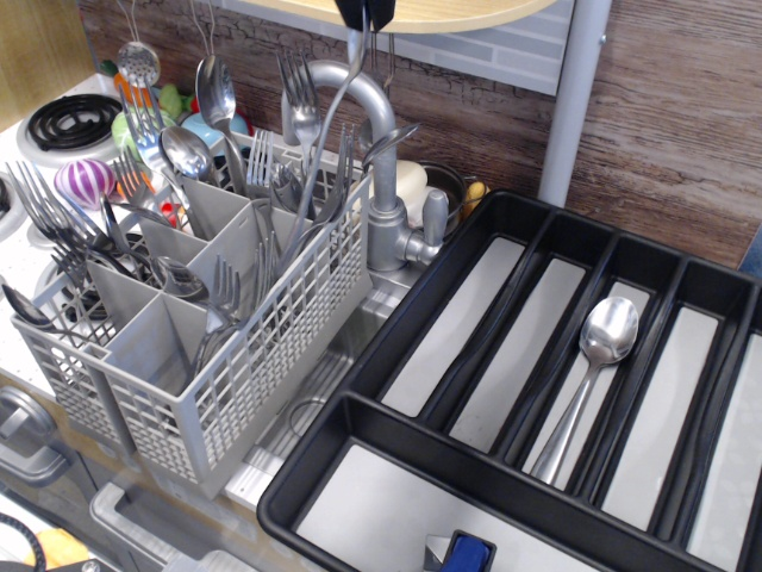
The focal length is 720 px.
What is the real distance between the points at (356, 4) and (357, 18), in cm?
1.1
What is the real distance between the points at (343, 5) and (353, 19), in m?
0.012
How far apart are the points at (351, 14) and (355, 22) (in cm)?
0.6
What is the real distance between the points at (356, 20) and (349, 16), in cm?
0.6
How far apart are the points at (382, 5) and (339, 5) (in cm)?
2.3
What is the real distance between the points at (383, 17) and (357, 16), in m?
0.014
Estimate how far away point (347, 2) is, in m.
0.370
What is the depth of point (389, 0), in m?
0.374
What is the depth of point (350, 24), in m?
0.386
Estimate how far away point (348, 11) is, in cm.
37.6
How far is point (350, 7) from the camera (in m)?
0.374
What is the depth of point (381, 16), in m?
0.384
